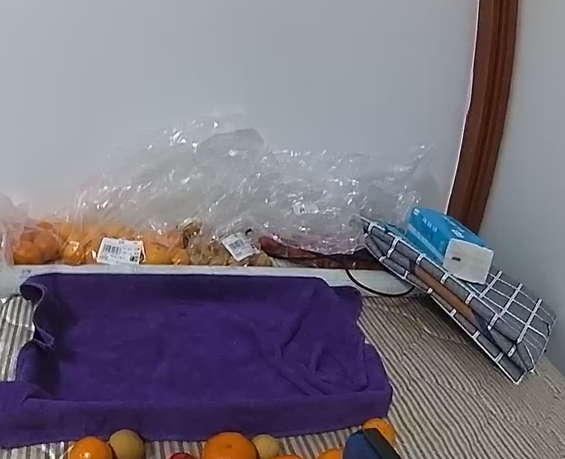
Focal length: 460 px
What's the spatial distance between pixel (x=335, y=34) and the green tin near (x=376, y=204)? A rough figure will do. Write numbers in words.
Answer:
green tin not visible
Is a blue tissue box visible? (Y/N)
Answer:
Y
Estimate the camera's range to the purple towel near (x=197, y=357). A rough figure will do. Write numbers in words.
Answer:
forty-four centimetres
